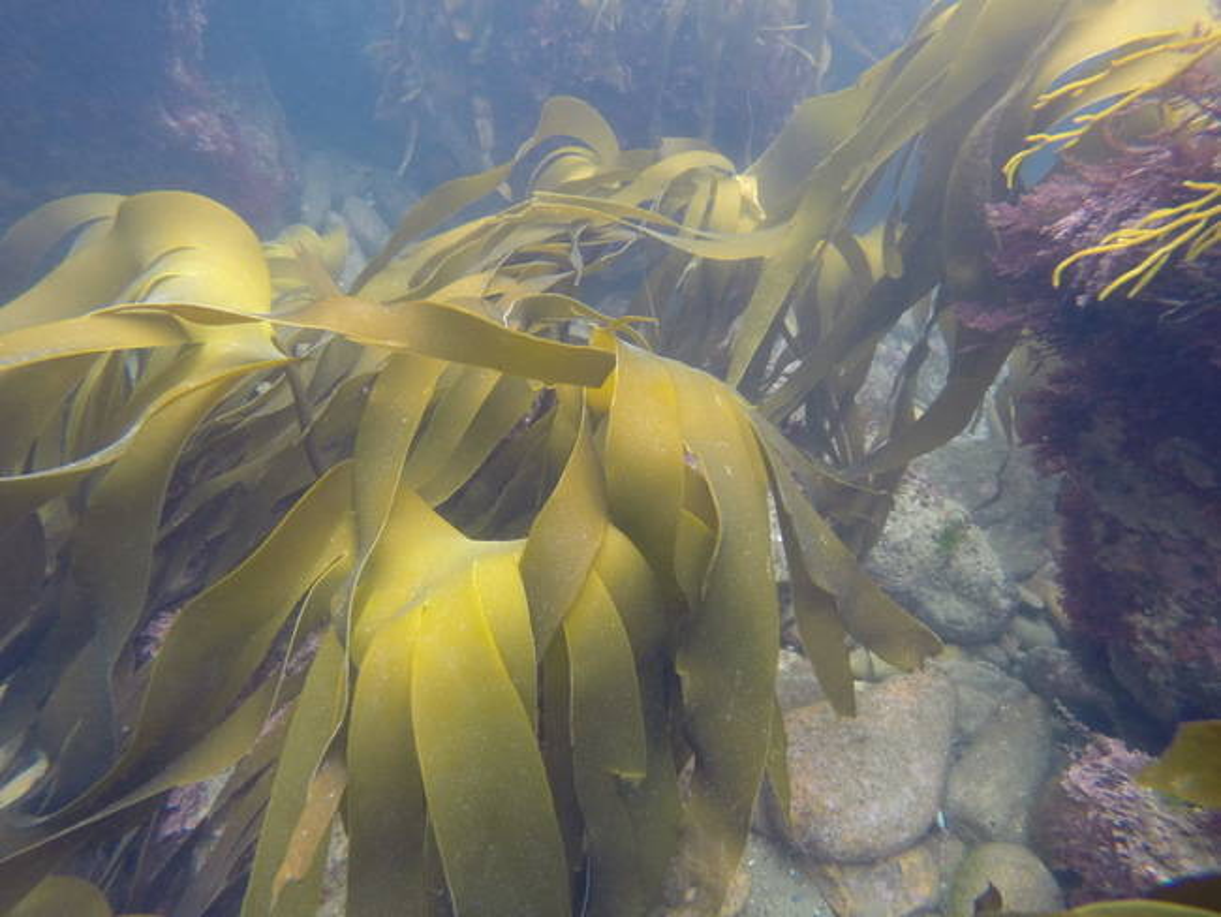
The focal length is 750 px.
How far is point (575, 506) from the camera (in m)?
0.561
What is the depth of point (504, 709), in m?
0.487
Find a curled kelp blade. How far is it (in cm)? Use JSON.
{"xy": [429, 335], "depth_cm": 55.8}
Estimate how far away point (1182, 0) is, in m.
0.808
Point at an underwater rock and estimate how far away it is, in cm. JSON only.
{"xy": [870, 769], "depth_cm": 77.1}
